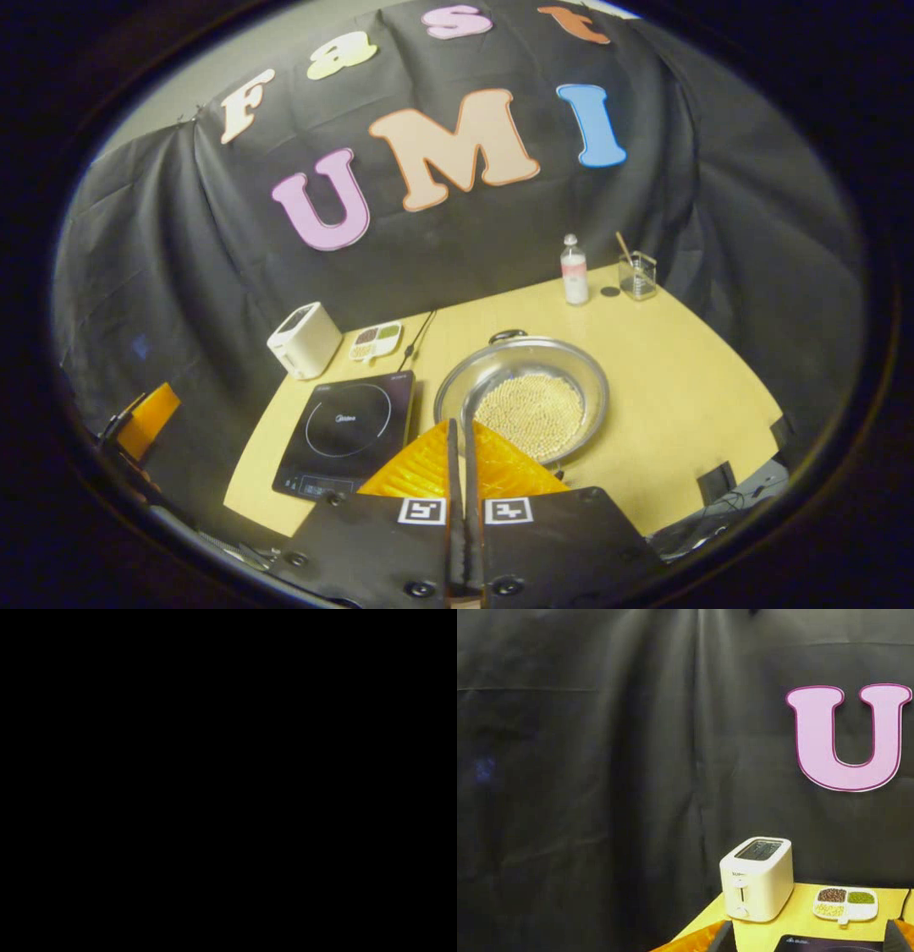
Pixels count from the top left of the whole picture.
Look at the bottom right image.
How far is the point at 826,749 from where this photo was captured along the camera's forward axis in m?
0.658

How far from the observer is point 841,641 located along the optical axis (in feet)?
1.954

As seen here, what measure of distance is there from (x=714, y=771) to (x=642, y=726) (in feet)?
0.803

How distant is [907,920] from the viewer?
17.74 inches

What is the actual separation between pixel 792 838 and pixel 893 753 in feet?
1.172

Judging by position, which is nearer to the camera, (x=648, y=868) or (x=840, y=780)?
(x=840, y=780)

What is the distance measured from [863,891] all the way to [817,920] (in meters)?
0.162

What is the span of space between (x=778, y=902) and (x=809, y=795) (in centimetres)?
30.5

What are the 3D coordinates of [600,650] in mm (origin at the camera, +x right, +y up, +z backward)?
(-238, 342, -664)

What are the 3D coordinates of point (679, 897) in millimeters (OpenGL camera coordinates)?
(-43, -396, -873)

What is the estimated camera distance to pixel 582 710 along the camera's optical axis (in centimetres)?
66.2

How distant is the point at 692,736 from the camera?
2.999 feet

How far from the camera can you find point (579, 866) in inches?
26.08

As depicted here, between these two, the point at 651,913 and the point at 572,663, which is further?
the point at 651,913

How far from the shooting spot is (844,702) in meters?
0.614

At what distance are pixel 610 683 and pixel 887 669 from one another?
654mm

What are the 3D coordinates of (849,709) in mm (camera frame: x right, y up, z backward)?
(363, 194, -610)

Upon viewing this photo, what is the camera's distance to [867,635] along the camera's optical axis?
552mm

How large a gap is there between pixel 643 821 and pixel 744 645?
0.598 m

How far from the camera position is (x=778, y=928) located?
1.835ft

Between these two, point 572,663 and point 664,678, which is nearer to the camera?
point 572,663
